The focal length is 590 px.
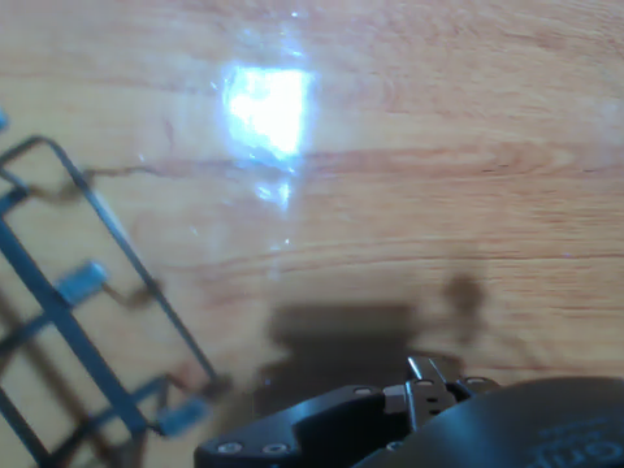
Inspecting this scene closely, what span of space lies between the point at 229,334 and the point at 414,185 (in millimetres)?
163

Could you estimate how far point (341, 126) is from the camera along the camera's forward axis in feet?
1.304

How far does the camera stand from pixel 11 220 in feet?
1.268

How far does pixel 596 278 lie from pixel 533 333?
5.9cm

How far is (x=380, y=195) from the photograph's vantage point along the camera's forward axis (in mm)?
402

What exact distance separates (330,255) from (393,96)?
0.381 feet

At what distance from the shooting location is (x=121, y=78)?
38.6 centimetres

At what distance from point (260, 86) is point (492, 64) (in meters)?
0.159

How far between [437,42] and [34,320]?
1.066ft

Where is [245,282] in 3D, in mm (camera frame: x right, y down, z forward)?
(-45, 33, 400)

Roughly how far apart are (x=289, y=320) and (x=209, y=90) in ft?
0.534

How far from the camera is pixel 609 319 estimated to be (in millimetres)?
417

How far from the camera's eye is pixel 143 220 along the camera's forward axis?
39.3 cm

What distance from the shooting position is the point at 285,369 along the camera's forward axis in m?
0.406

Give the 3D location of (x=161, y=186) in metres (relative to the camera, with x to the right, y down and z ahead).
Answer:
(-0.099, -0.031, 0.392)

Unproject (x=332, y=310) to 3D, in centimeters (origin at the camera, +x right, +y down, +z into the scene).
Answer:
(1.4, 5.3, 40.5)

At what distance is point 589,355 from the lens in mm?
418

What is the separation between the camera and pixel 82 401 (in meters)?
0.397
